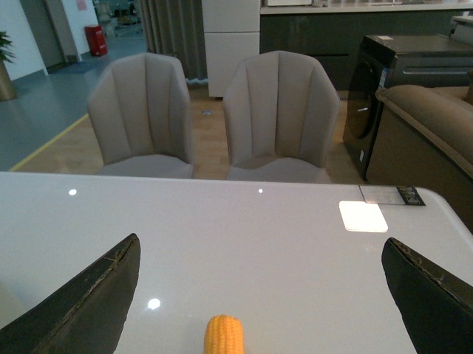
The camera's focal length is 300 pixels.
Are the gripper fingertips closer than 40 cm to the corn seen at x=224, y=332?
yes
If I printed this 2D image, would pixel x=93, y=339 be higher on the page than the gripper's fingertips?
no
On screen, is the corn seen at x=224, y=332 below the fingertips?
yes
